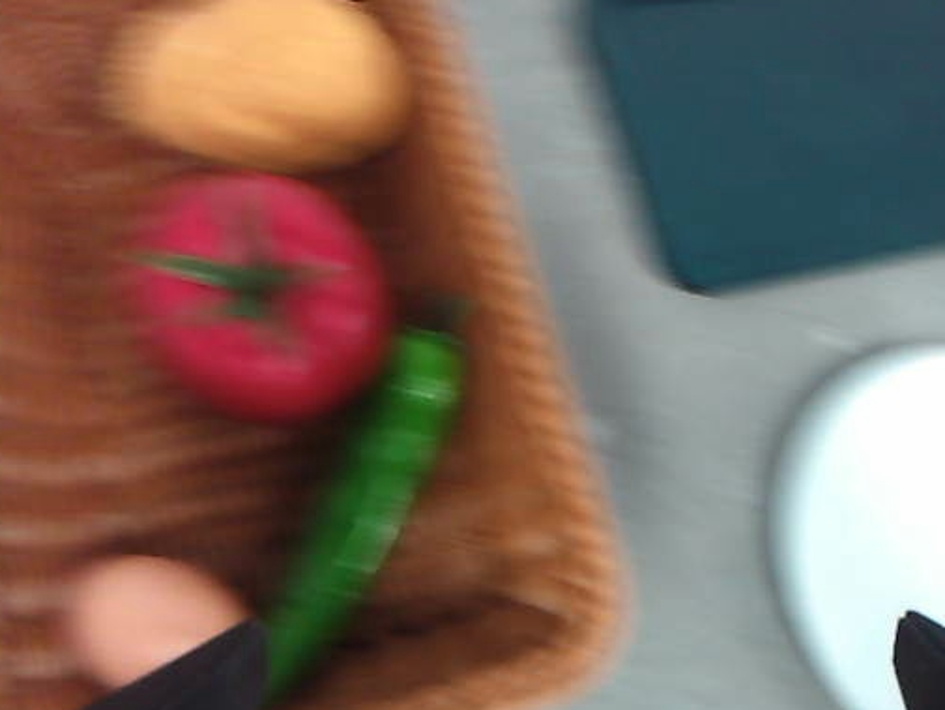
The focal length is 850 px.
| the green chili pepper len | 138 mm |
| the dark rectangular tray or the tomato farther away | the dark rectangular tray |
